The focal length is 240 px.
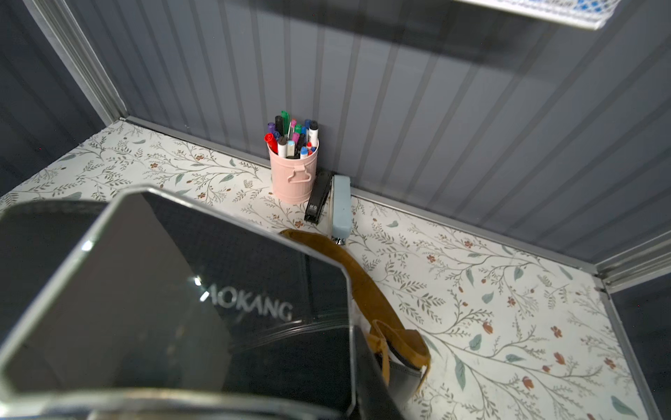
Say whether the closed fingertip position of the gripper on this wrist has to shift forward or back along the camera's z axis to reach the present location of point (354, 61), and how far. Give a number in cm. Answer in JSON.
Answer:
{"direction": "forward", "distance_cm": 27.5}

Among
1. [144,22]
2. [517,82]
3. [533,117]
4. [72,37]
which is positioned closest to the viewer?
[517,82]

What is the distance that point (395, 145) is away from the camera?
0.446 m

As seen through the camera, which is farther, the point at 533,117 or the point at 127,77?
the point at 127,77

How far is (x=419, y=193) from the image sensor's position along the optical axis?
50.6 centimetres

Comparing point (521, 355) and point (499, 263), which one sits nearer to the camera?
point (521, 355)

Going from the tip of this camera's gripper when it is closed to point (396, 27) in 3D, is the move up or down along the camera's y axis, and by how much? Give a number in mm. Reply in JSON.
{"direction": "up", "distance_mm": 280}

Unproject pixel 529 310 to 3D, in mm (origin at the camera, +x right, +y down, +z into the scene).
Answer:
(354, 169, 406)

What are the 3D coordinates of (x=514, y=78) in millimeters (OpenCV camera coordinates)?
(259, -162, 320)

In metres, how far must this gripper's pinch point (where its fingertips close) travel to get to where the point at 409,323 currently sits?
0.335

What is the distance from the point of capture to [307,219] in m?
0.469

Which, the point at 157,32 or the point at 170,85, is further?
the point at 170,85

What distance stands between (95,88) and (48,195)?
10.48 inches

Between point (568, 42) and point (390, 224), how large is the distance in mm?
339

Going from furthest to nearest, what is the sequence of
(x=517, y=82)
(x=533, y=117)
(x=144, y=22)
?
(x=144, y=22) > (x=533, y=117) > (x=517, y=82)

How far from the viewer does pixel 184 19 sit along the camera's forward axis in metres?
0.411

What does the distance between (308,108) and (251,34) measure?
14.3 cm

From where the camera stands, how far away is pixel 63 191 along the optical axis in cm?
46.2

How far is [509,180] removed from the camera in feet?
1.382

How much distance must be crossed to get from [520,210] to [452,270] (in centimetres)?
17.9

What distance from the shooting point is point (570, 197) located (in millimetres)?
409

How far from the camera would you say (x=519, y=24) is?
0.284 m

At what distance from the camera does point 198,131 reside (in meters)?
0.595

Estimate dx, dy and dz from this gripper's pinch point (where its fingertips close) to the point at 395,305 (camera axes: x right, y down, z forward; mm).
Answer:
(116, 104, 296)

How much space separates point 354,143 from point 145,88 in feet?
1.667

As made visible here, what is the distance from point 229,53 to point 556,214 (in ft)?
2.193

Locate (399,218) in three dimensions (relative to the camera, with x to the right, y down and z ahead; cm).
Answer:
(15.7, 2.4, 49.9)
